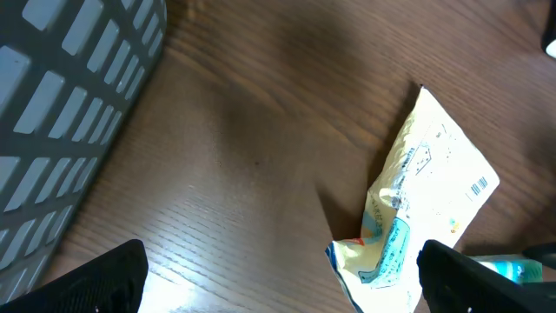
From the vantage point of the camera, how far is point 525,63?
32.9 centimetres

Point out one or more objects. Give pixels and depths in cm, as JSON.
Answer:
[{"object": "small barcode", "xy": [480, 186], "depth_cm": 26.6}]

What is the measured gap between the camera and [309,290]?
0.267 m

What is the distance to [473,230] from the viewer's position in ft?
0.995

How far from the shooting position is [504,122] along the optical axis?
31.9cm

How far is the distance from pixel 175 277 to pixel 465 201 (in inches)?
10.80

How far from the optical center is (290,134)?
27.3 cm

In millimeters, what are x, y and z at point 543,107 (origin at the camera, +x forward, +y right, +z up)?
(331, 312, 59)

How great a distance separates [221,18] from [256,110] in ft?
0.309

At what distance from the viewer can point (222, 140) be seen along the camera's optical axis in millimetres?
261

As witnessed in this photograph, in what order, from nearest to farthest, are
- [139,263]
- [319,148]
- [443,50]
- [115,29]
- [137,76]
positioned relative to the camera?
1. [139,263]
2. [115,29]
3. [137,76]
4. [319,148]
5. [443,50]

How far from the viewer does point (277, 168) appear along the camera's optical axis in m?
0.269

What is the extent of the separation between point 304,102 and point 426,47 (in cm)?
15.5

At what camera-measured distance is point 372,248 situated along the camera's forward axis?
0.711 ft

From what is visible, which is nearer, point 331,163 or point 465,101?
point 331,163

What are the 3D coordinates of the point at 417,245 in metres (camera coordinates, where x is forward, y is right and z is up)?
(0.240, 0.117, -0.076)

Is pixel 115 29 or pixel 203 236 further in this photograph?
pixel 203 236

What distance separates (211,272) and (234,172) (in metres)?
0.092
